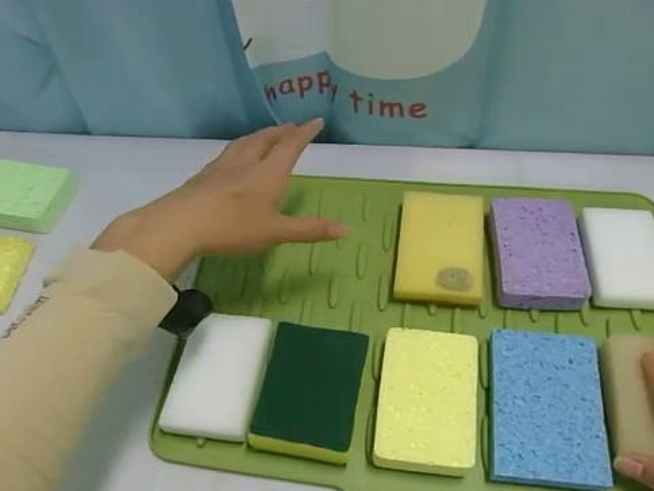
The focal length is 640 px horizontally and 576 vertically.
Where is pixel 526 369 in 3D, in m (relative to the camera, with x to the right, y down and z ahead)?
(0.144, 0.100, 0.458)

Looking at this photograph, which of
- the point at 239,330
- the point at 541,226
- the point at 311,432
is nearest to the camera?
the point at 311,432

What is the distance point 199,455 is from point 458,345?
0.206 metres

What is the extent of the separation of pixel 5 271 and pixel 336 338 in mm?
295

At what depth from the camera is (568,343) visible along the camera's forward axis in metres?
0.471

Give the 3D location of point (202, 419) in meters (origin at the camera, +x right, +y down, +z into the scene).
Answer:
(-0.085, 0.134, 0.441)

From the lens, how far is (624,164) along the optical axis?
0.620m

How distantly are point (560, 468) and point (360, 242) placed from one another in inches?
9.92

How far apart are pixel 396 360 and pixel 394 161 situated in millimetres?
240

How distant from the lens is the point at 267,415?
43.7 cm

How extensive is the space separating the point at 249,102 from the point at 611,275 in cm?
38.9

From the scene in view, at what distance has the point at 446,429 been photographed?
16.79 inches

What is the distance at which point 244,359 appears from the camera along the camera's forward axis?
18.28 inches

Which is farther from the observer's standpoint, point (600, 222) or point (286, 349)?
point (600, 222)

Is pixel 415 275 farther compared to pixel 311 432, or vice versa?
pixel 415 275

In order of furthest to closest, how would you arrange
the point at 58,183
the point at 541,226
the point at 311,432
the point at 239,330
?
the point at 58,183 > the point at 541,226 > the point at 239,330 > the point at 311,432

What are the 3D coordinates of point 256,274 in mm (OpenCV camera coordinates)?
(-60, 28, 545)

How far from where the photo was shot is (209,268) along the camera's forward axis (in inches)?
21.75

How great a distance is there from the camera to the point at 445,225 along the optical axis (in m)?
0.538

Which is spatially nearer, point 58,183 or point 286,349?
point 286,349

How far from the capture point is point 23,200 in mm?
581

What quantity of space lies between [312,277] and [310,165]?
0.439ft

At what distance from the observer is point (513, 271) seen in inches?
19.88
